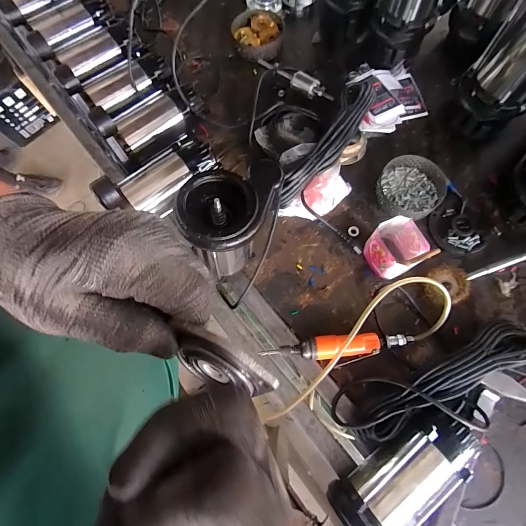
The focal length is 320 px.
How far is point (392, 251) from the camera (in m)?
0.582
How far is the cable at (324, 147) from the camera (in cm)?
66.6
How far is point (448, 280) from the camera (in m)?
0.610
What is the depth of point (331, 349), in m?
0.580
